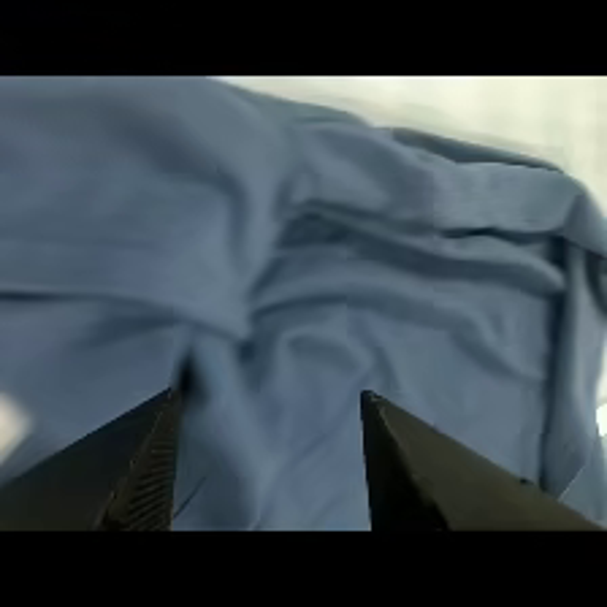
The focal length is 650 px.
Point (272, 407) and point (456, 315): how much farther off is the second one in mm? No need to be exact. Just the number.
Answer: 84
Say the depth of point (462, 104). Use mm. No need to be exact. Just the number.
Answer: 425
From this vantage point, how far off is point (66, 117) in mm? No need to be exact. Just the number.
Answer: 266
